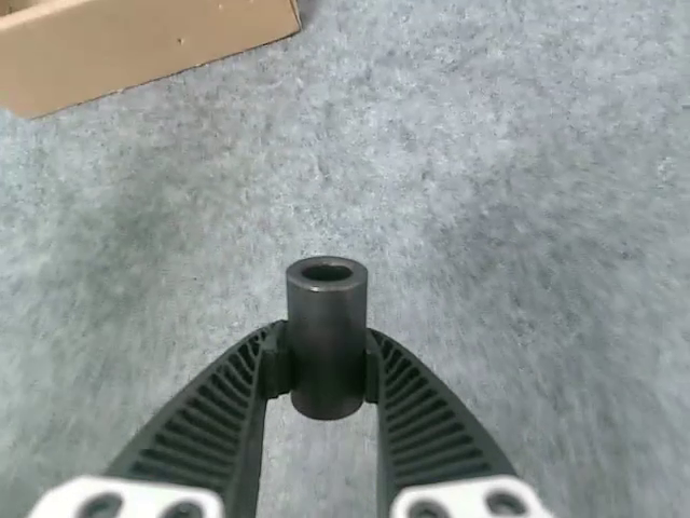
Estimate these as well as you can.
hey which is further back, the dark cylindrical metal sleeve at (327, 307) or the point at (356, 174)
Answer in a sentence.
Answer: The point at (356, 174) sits farther back.
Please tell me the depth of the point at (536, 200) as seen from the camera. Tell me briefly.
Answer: Around 25.4 cm.
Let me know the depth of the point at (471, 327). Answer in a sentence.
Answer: It's roughly 24.2 cm from the lens.
